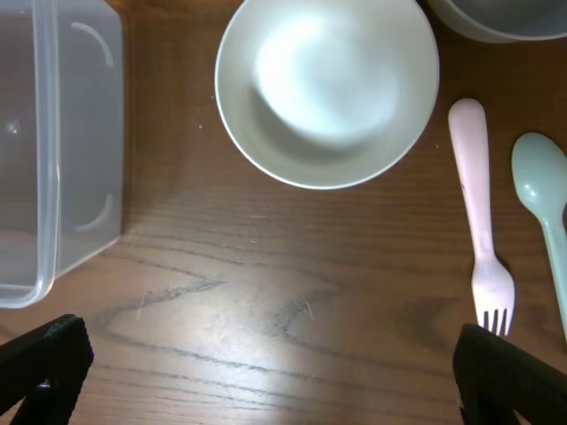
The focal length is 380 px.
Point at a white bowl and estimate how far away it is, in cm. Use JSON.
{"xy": [325, 80], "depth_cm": 24.7}
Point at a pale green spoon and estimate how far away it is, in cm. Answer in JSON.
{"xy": [543, 172], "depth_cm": 23.3}
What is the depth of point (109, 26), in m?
0.25
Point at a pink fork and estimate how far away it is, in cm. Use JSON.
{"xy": [467, 123], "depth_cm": 23.5}
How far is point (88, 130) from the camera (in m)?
0.25
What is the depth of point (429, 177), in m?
0.25
